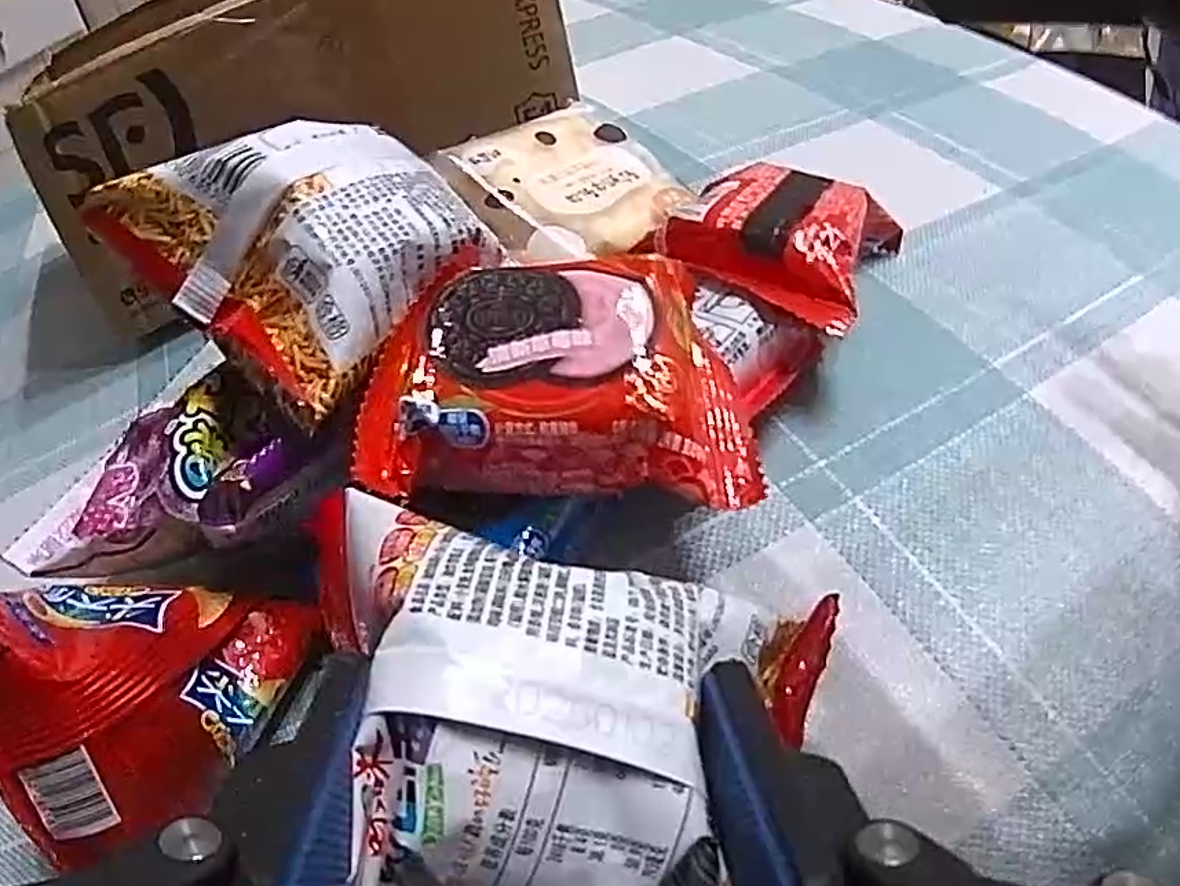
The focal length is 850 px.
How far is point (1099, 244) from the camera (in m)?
0.262
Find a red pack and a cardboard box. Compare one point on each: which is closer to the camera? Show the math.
Red pack: at (573, 376), depth ≈ 16.5 cm
Cardboard box: at (420, 22), depth ≈ 31.4 cm
Comparison: 16.5 < 31.4
Answer: red pack
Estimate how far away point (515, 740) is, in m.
0.108
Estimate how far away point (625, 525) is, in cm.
21.0
